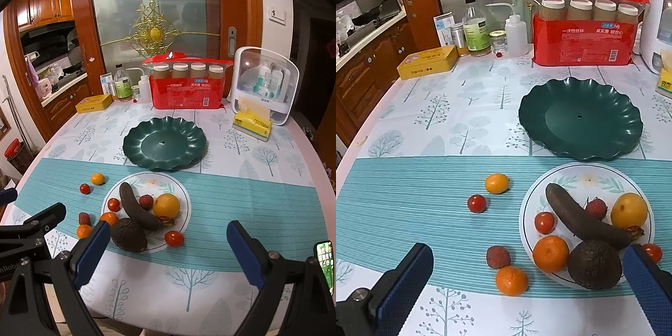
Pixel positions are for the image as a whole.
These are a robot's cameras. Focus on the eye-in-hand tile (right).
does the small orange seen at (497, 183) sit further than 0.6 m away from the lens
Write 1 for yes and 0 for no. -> 0
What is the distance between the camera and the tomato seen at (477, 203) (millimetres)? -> 330 mm
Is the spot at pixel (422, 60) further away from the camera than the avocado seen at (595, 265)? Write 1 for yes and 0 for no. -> 1
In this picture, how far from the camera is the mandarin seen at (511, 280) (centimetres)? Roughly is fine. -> 24 cm
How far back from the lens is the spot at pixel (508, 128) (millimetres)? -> 447 mm
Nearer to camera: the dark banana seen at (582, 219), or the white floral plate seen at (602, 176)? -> The dark banana
